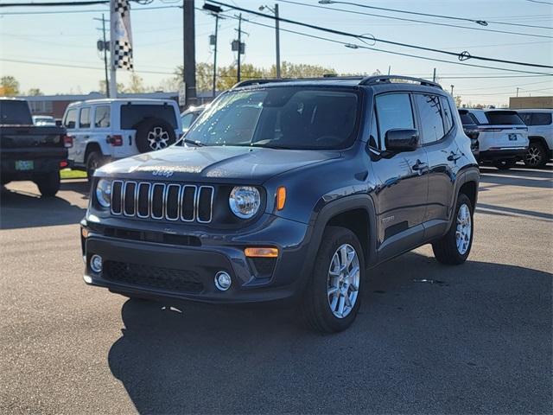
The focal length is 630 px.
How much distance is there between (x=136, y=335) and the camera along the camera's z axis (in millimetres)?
4656

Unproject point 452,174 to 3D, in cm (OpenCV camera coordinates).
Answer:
(184, -35, 654)

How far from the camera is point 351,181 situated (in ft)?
15.5

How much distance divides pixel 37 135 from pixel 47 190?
1.31m

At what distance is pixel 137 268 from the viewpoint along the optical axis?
437 centimetres

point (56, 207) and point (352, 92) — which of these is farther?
point (56, 207)

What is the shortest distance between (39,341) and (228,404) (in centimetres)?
172

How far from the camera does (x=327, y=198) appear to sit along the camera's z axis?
440 centimetres

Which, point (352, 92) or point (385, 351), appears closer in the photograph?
point (385, 351)

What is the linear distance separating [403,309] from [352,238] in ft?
3.26

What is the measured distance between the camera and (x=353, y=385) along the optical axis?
3811 mm

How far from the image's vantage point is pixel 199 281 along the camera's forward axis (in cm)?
414

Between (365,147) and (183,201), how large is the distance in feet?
5.42

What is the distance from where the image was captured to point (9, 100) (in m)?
13.8

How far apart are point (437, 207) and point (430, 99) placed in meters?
1.15

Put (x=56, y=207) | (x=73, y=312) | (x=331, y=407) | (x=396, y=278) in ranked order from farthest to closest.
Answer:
(x=56, y=207) > (x=396, y=278) > (x=73, y=312) > (x=331, y=407)

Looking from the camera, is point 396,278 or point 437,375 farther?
point 396,278

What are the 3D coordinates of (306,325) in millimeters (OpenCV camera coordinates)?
(219, 867, 4605)

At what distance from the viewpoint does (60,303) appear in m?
5.39

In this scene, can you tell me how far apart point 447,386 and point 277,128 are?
257 centimetres

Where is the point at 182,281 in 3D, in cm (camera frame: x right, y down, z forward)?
(-63, 50, 422)

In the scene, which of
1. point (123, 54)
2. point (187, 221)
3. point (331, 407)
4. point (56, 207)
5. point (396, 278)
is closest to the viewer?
point (331, 407)

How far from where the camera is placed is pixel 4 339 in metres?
4.52
